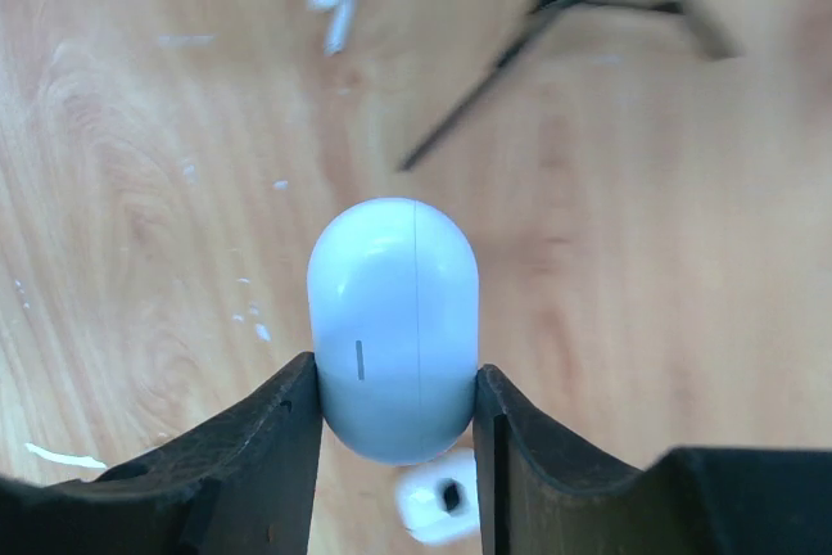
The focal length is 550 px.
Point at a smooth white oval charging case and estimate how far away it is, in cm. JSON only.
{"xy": [393, 275], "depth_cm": 12.3}
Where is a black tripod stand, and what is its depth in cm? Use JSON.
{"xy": [711, 44], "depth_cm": 29.4}
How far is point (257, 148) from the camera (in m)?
0.249
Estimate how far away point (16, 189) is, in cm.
22.8
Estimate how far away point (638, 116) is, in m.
0.293
